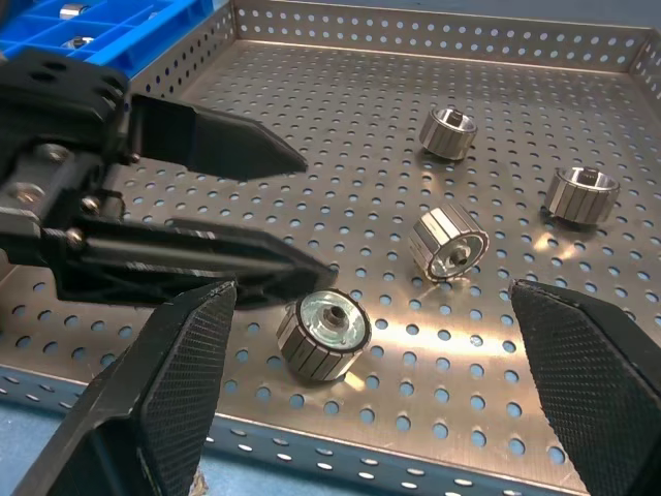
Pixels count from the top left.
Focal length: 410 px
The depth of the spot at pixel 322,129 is 0.336 m.
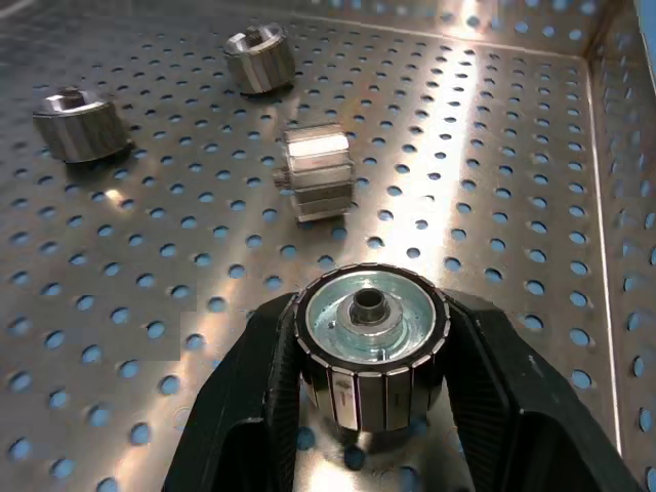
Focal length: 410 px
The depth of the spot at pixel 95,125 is 0.189 m.
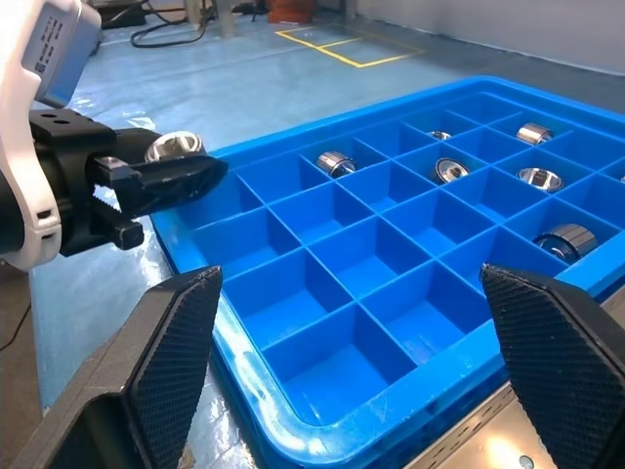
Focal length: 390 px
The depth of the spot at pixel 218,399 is 0.204 m.
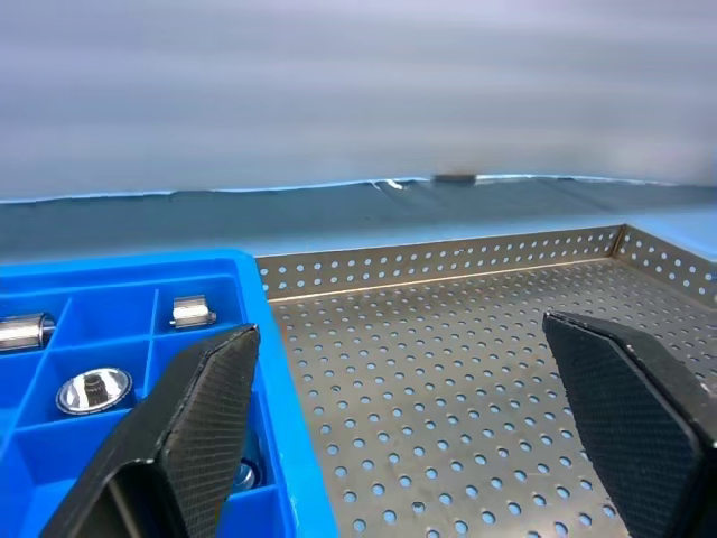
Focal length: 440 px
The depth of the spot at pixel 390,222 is 0.532 m.
